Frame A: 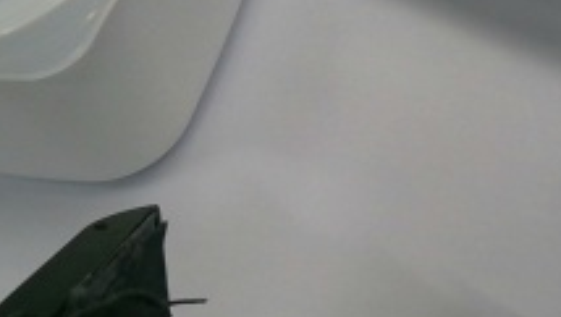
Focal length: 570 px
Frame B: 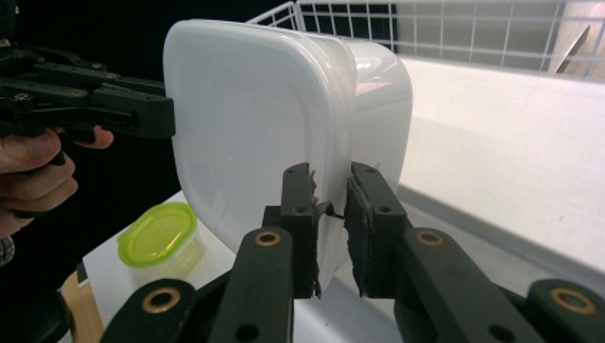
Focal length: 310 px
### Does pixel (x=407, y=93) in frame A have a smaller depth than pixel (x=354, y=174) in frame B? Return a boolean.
False

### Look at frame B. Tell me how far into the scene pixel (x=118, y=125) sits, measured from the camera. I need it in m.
0.173 metres

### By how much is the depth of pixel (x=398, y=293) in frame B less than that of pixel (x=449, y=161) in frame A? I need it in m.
0.080 metres

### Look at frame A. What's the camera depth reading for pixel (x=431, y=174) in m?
0.154 metres

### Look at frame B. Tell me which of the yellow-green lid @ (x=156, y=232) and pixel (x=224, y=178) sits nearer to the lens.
Pixel (x=224, y=178)

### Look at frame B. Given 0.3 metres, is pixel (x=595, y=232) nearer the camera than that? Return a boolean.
True

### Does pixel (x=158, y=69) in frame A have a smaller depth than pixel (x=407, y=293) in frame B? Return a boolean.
False

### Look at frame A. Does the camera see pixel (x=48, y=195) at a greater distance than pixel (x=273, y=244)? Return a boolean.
True

